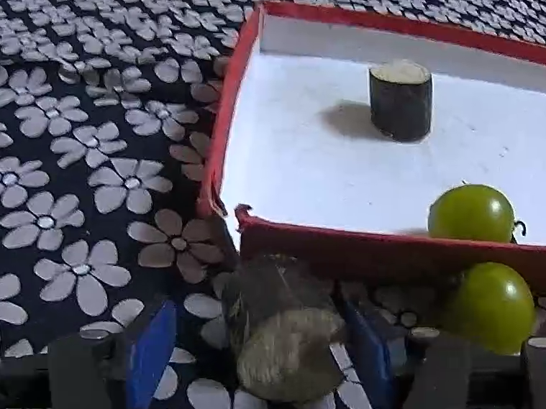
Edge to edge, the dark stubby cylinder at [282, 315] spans 3 cm.
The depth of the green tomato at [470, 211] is 20 cm.
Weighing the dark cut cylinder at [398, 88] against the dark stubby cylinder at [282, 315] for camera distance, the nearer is the dark stubby cylinder.
